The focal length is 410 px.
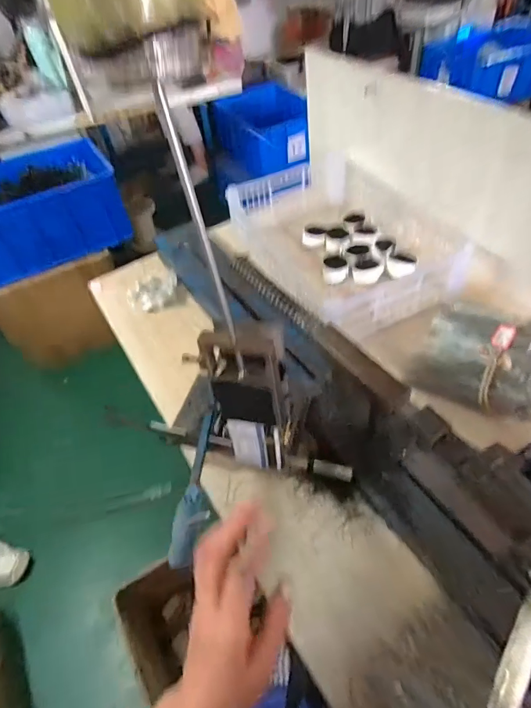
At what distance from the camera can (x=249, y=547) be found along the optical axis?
31.5 cm

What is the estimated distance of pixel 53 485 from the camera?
1243mm

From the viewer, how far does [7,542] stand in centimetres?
114.4

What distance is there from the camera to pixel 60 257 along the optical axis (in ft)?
4.67

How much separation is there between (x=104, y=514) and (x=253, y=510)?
107.6cm

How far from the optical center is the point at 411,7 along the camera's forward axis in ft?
7.04

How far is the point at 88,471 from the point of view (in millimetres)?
1278

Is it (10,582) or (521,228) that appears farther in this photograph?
(10,582)

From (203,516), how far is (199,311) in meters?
0.42

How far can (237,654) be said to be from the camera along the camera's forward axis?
292 mm

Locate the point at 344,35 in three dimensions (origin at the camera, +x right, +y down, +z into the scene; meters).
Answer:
(0.420, -1.685, 2.151)

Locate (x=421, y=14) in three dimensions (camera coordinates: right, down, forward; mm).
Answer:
(825, -1793, 2148)

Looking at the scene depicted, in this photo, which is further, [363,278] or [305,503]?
[363,278]

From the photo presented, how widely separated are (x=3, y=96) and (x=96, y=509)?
1.43 m

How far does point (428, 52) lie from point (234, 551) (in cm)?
276.0

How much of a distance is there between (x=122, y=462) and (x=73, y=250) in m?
0.76

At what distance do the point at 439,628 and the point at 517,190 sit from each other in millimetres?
590

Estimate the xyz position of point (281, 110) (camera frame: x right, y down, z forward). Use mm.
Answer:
(94, -1428, 2379)

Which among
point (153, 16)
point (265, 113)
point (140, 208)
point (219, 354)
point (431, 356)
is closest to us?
point (153, 16)

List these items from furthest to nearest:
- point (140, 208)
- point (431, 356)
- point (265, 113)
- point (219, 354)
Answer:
point (265, 113) → point (140, 208) → point (431, 356) → point (219, 354)

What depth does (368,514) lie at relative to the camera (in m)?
0.50

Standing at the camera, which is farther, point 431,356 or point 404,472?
point 431,356

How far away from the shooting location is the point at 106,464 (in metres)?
1.29
